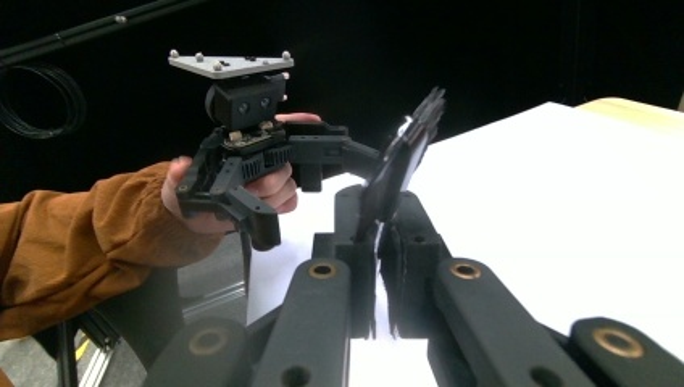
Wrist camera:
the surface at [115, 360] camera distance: 51.5 inches
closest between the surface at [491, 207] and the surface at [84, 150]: the surface at [491, 207]
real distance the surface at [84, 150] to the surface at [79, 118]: 4.4 inches
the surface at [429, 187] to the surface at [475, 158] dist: 3.3 inches
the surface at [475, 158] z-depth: 18.4 inches
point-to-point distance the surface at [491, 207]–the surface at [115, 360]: 59.3 inches
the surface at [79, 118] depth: 42.6 inches
